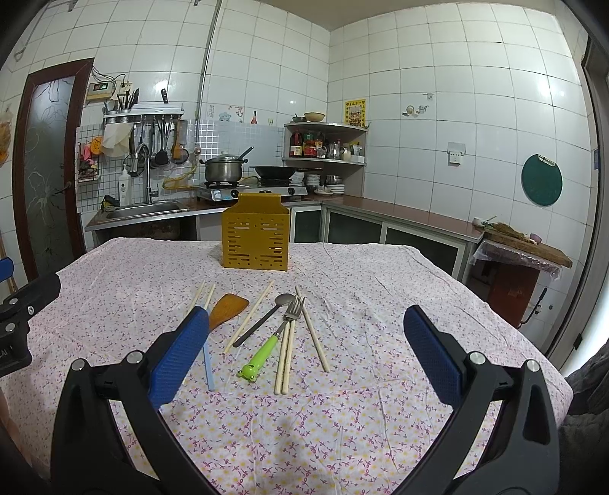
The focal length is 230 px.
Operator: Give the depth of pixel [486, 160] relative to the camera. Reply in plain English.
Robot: The camera is 3.9 ft from pixel [486, 160].
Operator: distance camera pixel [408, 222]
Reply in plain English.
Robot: Somewhere near 3.9 ft.
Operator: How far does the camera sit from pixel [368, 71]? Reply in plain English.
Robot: Depth: 5.6 ft.
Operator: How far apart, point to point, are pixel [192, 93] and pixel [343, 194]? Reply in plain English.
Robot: Straight line: 5.3 ft.
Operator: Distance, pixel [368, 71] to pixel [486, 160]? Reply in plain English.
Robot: ~4.3 ft
